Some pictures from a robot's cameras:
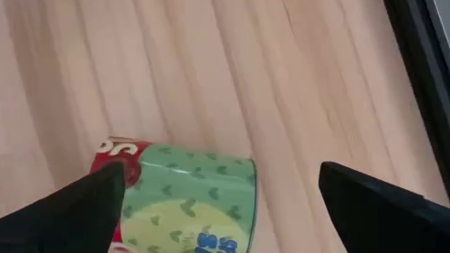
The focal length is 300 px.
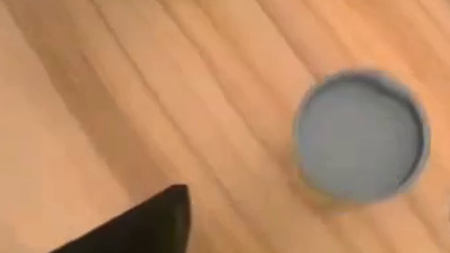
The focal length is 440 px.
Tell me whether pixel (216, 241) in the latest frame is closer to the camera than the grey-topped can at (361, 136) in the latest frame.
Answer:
No.
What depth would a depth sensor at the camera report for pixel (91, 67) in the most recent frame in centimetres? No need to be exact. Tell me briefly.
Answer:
The camera is 31 centimetres from pixel (91, 67) in the most recent frame.
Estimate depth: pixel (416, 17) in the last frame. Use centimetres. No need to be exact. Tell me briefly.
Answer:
Looks like 30 centimetres.
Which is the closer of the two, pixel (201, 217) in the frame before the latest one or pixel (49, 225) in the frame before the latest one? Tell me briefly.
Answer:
Going with pixel (49, 225) in the frame before the latest one.
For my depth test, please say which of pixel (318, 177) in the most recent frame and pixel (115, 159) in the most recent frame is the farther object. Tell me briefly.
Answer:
My answer is pixel (115, 159) in the most recent frame.
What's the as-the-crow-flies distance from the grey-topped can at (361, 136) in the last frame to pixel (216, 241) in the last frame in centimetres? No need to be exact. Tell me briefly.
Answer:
About 12 centimetres apart.
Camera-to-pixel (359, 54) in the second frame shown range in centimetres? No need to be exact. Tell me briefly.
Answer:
Looks like 30 centimetres.
